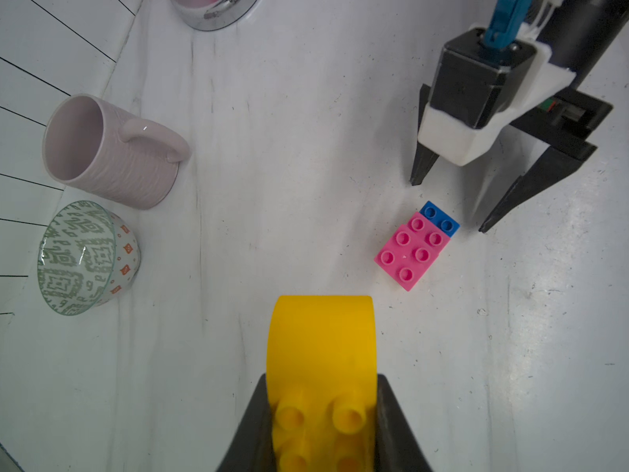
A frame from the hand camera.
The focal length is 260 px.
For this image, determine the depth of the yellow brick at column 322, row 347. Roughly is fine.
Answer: Close to 7 cm.
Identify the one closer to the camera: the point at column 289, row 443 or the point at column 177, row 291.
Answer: The closer one is the point at column 289, row 443.
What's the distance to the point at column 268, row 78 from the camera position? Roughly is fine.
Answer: Around 32 cm.
